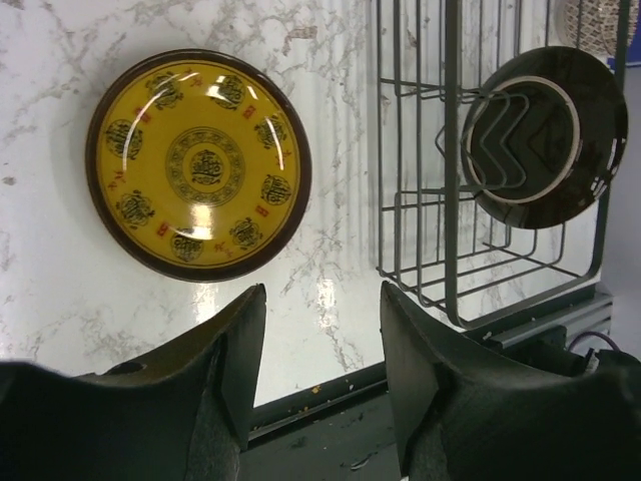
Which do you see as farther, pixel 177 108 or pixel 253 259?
pixel 253 259

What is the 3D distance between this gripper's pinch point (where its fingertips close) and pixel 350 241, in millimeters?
210

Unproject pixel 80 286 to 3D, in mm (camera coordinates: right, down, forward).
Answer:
(-151, 27, 239)

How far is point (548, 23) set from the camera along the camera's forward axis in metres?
0.50

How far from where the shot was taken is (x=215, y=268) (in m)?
0.28

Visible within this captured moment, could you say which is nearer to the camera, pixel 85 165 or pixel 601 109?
pixel 85 165

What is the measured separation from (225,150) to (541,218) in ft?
0.85

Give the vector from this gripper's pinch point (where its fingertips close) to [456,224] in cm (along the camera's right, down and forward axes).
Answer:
(8.8, -3.0, 11.1)

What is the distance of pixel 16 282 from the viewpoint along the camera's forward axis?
8.67 inches

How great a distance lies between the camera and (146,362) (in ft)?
0.25

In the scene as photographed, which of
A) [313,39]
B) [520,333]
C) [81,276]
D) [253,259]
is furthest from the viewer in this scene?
[520,333]

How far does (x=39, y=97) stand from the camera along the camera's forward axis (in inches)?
8.48

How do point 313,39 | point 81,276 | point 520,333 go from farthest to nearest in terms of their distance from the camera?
point 520,333, point 313,39, point 81,276

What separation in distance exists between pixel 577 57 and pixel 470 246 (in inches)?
8.66

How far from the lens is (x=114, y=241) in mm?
246

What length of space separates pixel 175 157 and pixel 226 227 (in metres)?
0.06

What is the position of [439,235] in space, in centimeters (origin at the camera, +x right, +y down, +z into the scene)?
(12.3, -0.7, 42.7)

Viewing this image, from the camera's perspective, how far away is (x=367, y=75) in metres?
0.34

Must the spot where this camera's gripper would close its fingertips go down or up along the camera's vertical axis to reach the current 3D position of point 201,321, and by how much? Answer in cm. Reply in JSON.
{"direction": "down", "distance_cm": 3.9}

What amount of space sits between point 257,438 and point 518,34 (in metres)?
0.52

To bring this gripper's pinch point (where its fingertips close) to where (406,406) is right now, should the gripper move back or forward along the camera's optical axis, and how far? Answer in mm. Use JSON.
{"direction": "back", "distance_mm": 53}

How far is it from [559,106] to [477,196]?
96 mm

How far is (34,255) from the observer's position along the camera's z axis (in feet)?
0.73

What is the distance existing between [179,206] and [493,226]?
1.244 feet

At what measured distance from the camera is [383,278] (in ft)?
1.27

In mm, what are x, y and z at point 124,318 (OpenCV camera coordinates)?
(-132, 50, 256)

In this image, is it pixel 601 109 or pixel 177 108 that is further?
pixel 601 109
